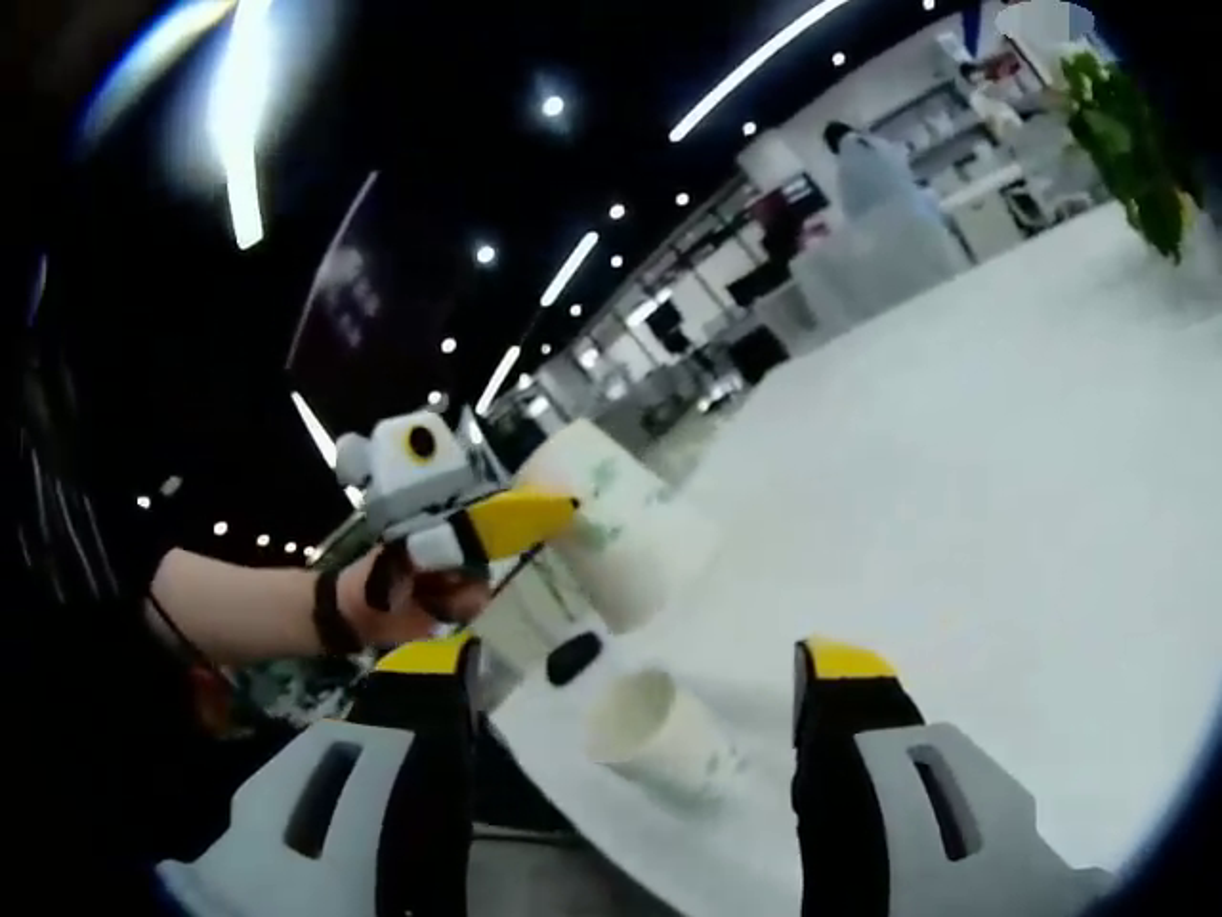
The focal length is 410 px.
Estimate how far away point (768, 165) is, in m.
3.773
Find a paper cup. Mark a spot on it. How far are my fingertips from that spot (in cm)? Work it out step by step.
Where the fingertips would meet: pixel (665, 631), depth ≈ 12.8 cm
Paper cup: pixel (638, 543), depth ≈ 15.9 cm
Forward = object depth - fingertip depth = 15.9 - 12.8 = 3.1 cm
Right of the fingertips ≈ -0.8 cm
Down from the fingertips ≈ -2.5 cm
Total distance = √(forward² + right² + down²) = √(3.1² + (-0.8)² + (-2.5)²) = 4.1 cm
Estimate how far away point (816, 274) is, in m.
0.991
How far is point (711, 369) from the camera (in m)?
5.599
